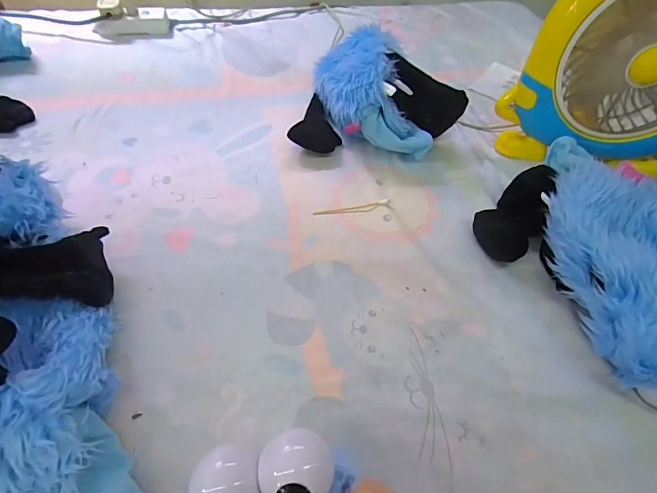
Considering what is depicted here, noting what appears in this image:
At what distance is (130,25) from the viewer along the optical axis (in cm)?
72.2

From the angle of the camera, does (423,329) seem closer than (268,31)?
Yes

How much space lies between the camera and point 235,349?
35.2cm

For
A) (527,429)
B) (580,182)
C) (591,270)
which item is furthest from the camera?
(580,182)

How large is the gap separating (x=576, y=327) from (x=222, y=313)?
33.9cm

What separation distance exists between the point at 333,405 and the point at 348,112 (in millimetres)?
347

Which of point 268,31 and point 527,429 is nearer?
point 527,429

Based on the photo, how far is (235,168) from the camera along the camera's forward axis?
510 mm

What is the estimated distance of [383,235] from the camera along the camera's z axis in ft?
1.450

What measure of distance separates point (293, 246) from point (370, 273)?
89mm

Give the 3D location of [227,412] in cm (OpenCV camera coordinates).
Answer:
(-8.2, 13.5, 31.8)

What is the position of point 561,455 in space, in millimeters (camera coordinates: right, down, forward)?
(185, 166, 308)

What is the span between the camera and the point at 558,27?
0.455m

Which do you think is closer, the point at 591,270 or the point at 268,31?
the point at 591,270

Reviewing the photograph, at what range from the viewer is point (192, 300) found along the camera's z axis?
38.3 centimetres

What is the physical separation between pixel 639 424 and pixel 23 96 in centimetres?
84.4

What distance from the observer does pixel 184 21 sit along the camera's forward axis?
77.8 cm

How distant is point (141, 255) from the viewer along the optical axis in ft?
1.360

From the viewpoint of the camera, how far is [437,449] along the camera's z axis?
307mm

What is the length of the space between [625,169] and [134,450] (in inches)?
20.23

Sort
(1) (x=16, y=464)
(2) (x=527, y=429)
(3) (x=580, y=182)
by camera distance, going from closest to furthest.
(1) (x=16, y=464)
(2) (x=527, y=429)
(3) (x=580, y=182)

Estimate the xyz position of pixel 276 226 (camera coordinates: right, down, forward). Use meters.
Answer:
(-0.060, -0.023, 0.446)

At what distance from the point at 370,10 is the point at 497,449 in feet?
2.961
